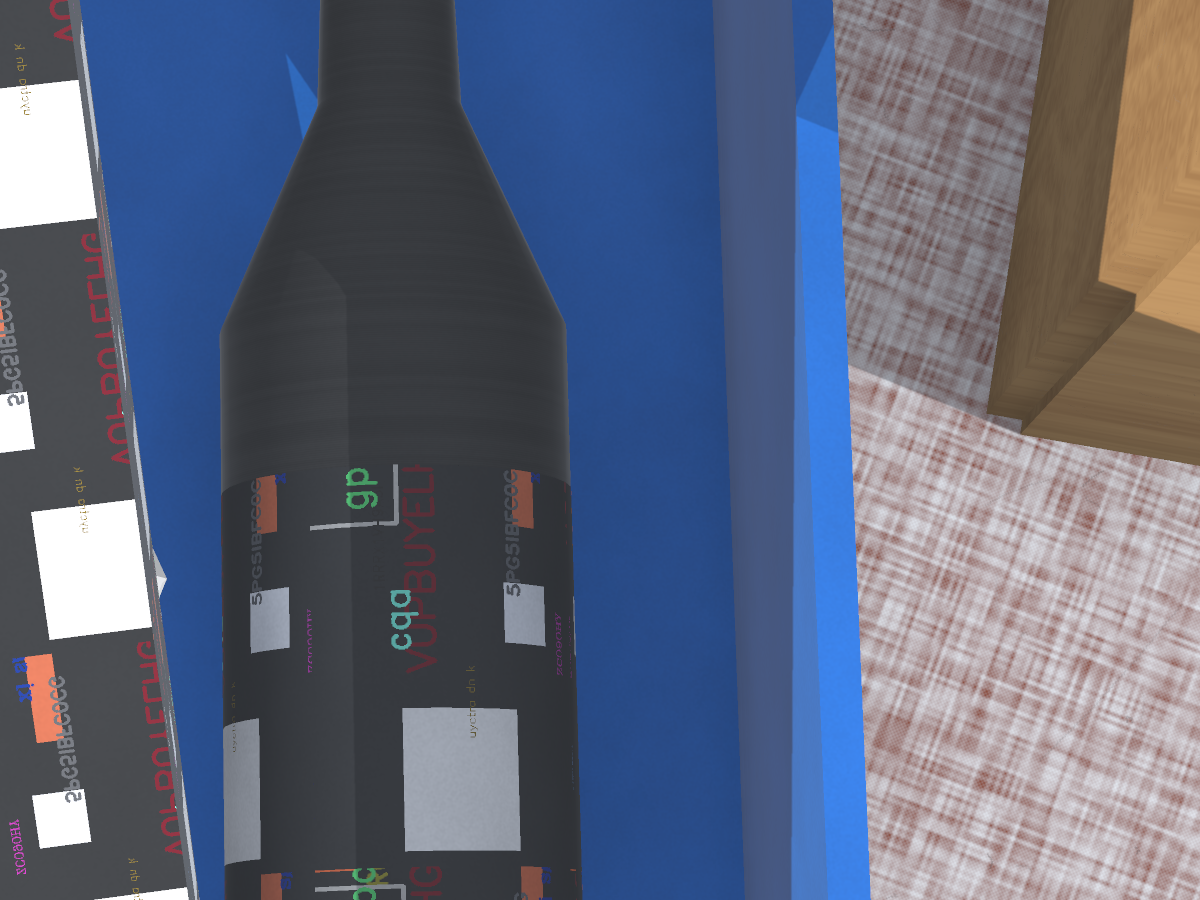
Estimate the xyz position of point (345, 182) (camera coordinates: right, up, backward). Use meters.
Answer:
(-0.054, 0.057, -0.732)

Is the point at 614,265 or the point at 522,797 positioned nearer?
the point at 522,797

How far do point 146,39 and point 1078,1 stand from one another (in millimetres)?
216

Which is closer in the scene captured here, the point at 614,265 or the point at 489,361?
the point at 489,361

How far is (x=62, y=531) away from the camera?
1.779 feet

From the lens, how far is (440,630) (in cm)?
70.3

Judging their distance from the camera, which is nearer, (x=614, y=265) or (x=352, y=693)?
(x=352, y=693)

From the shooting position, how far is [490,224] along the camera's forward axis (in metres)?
0.736

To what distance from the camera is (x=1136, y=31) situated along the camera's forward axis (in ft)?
2.188

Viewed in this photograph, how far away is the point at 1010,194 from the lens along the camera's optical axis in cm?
80.6

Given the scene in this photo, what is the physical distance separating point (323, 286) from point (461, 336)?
3.1 cm

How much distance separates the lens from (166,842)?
56.1 cm

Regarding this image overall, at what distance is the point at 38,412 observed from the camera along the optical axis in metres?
0.536

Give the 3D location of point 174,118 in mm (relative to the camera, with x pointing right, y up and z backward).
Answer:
(-99, 77, -797)

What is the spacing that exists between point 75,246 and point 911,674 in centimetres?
30.9

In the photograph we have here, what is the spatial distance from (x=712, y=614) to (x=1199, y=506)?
0.383 ft

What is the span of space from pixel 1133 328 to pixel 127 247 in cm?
24.4

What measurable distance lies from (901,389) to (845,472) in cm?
18.0

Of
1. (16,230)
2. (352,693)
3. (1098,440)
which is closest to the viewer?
(16,230)

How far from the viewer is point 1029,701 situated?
785mm

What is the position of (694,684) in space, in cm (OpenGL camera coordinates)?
(2.2, -5.3, -77.9)

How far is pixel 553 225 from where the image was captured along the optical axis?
0.797 meters

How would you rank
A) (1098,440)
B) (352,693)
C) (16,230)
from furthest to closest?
(1098,440) > (352,693) > (16,230)
